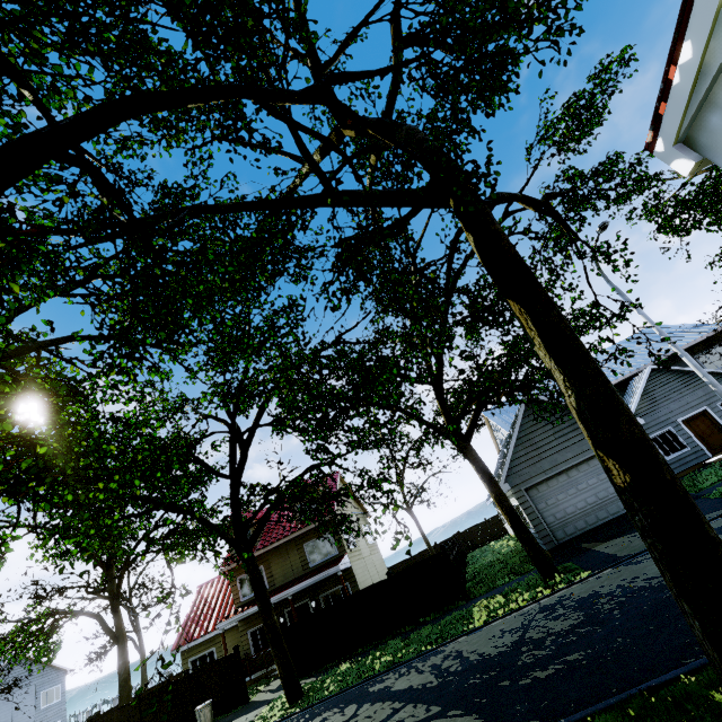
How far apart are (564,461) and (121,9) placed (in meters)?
19.0

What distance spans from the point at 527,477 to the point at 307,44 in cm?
1728

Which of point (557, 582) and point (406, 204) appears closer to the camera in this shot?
point (406, 204)

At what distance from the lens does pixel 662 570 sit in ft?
14.0

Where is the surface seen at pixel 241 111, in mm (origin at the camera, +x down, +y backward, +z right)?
(-4521, -6531, -2153)

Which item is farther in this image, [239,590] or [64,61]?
[239,590]

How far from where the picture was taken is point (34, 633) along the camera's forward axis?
18344mm

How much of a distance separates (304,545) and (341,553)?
2.54m

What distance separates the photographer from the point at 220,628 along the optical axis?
67.7ft

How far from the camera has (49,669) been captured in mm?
37625

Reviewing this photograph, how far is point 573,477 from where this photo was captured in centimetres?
1617

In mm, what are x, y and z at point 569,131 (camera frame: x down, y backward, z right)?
(-8903, -14000, 8072)

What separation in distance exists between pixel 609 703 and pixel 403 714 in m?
4.85

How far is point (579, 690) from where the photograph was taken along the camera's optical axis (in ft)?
18.9

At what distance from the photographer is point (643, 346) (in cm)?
2656

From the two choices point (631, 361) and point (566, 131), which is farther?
point (631, 361)

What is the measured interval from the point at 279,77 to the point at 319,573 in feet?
71.9

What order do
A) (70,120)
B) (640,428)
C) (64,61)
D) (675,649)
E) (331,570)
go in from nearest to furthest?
(70,120) < (640,428) < (675,649) < (64,61) < (331,570)

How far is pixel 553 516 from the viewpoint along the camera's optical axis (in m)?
15.8

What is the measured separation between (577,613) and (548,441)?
9.13m

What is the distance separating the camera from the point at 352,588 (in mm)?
21328

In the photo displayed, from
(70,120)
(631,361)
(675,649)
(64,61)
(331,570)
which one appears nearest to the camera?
(70,120)

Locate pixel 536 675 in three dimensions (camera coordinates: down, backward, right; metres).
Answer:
(5.97, -6.86, 3.33)
